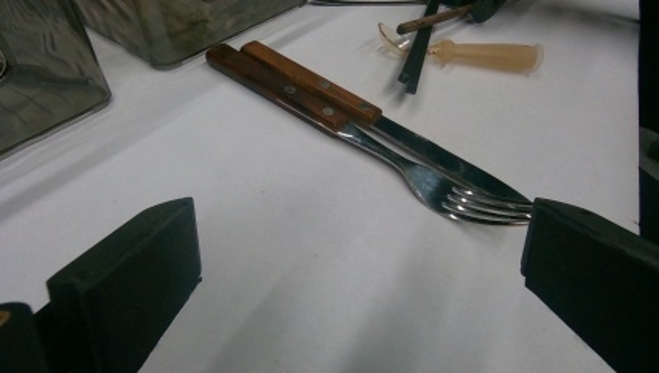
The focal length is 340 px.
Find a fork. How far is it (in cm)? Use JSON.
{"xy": [463, 204], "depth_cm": 16.4}
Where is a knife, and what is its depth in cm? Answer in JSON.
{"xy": [459, 170], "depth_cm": 17.5}
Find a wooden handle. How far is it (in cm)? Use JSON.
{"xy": [358, 108], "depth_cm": 18.9}
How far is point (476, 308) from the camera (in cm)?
13.6
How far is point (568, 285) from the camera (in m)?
0.066
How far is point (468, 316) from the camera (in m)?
0.133
